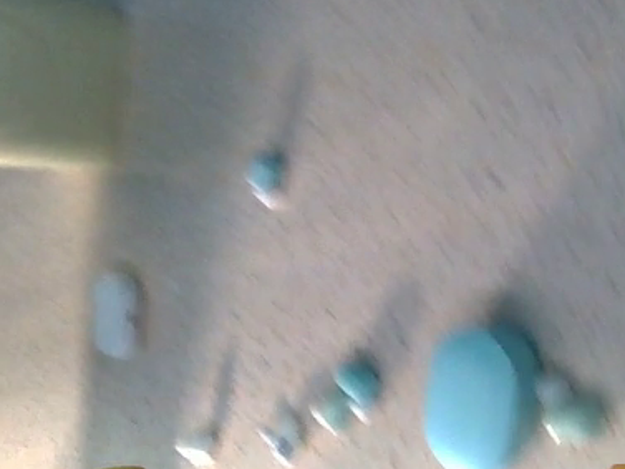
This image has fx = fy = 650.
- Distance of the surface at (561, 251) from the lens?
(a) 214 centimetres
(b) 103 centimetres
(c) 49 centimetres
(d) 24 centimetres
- d
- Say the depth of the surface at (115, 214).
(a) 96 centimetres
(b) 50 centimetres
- b
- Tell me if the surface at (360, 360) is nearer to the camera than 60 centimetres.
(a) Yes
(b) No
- a
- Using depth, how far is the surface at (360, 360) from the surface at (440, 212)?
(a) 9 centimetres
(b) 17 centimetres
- a
